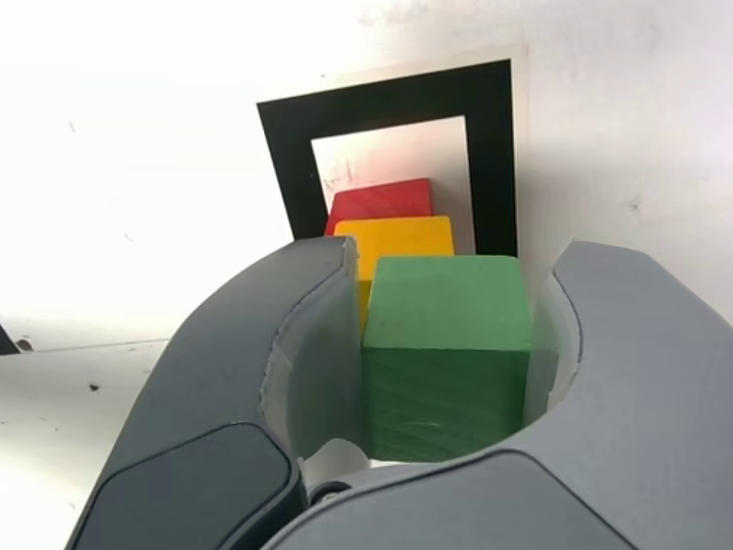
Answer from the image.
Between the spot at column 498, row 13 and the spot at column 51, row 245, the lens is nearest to the spot at column 498, row 13.
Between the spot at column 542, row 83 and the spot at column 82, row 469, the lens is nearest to the spot at column 542, row 83.
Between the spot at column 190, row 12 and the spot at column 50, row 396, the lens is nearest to the spot at column 190, row 12.
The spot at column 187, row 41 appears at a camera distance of 0.21 m.
